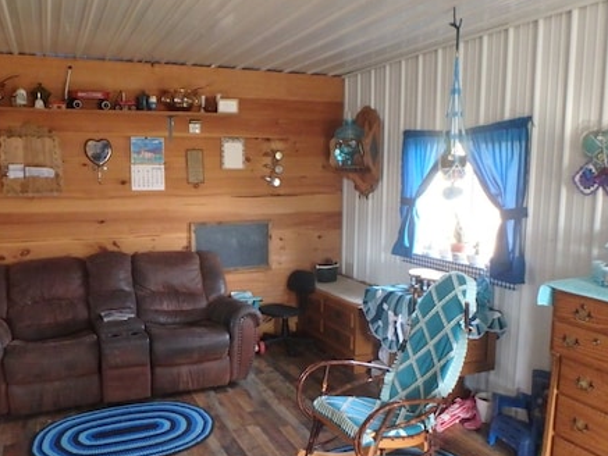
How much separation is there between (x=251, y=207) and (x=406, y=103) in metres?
1.61

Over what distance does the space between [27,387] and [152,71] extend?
2612 millimetres

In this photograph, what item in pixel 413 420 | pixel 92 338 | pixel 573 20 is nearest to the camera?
pixel 413 420

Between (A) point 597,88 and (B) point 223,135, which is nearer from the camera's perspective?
(A) point 597,88

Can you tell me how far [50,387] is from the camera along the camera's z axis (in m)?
3.56

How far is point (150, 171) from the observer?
15.4ft

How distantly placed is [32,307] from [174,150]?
169 centimetres

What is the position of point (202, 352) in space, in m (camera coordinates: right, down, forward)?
(-0.72, 0.88, 3.91)

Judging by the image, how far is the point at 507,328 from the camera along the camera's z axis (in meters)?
3.62

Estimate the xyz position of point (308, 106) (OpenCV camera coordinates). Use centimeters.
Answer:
(3, -111, 523)

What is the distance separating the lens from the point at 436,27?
3.57 metres

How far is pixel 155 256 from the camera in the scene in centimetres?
451

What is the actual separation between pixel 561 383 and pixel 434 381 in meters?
0.58

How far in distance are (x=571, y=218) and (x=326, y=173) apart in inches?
101

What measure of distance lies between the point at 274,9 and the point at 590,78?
1.72 metres

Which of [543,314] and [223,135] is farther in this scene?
[223,135]

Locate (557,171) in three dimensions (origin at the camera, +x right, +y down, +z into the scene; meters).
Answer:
(1.42, -0.31, 3.27)

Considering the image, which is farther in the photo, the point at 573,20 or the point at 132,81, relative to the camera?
the point at 132,81

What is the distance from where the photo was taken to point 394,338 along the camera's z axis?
3.87 meters

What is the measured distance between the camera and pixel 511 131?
138 inches

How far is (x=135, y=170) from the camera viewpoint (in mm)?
4635

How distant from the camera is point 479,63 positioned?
148 inches

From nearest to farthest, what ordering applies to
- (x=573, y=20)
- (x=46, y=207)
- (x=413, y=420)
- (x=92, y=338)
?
(x=413, y=420) < (x=573, y=20) < (x=92, y=338) < (x=46, y=207)
